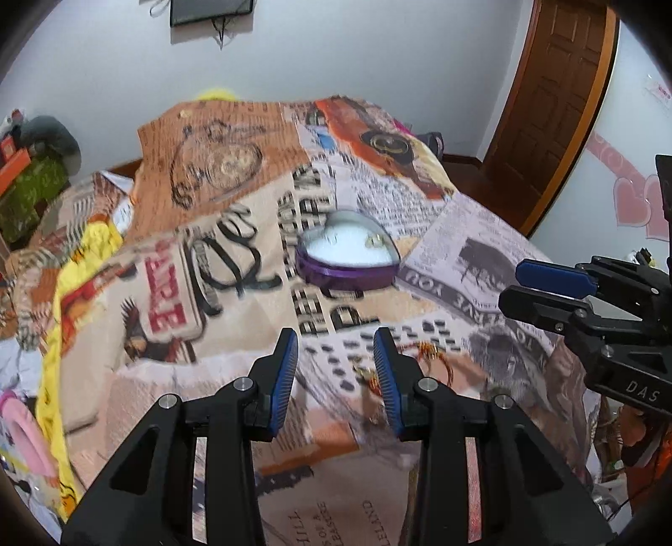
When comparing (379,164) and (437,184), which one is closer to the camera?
(437,184)

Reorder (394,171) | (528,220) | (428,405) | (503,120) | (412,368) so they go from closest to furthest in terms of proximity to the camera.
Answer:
1. (428,405)
2. (412,368)
3. (394,171)
4. (528,220)
5. (503,120)

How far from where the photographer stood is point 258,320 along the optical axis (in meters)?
0.221

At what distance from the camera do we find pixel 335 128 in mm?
660

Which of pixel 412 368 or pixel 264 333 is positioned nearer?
pixel 412 368

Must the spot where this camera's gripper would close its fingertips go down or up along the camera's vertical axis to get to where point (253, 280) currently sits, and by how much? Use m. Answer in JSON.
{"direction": "up", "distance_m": 0.025}

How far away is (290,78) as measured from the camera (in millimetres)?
1073

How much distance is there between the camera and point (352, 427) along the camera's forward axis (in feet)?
0.485

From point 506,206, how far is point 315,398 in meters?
2.034

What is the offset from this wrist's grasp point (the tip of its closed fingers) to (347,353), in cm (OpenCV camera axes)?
(0.9, 3.0, 6.4)

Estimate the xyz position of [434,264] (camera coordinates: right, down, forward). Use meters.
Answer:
(0.111, -0.007, 0.279)

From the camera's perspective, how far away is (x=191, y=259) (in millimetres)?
246

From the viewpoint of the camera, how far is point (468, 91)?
54.07 inches

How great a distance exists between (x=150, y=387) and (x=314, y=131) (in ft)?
2.159

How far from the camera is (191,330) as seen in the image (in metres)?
0.212

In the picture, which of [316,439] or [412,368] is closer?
[412,368]

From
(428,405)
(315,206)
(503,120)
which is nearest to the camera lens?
(428,405)

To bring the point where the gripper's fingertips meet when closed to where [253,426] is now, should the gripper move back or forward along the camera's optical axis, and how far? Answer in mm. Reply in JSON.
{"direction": "back", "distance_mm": 68}

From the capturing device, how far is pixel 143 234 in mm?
400

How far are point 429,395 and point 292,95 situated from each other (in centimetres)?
149.3

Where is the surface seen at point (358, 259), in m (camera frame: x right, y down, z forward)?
(0.021, -0.010, 0.246)

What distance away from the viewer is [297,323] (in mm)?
209

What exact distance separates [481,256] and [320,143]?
440 mm

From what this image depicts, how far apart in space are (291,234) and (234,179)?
11.35 inches

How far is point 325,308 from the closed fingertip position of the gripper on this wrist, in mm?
94

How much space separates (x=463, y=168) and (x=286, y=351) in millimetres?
2268

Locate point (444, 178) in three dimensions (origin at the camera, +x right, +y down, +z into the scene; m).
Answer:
(0.302, -0.257, 0.647)
